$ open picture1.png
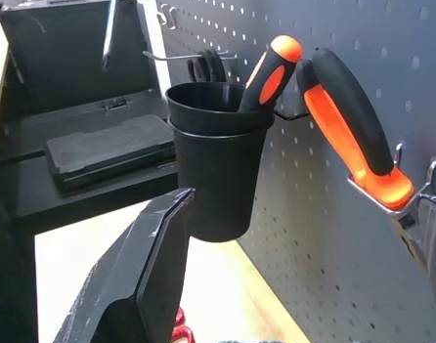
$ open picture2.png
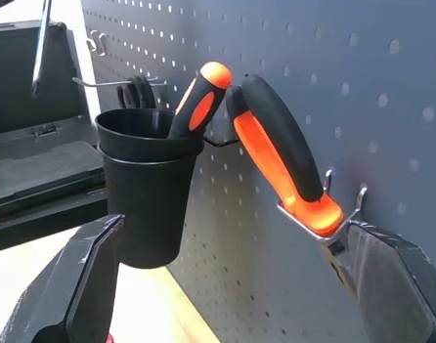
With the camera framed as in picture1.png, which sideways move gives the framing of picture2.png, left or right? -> right
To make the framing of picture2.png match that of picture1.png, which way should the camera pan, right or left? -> left
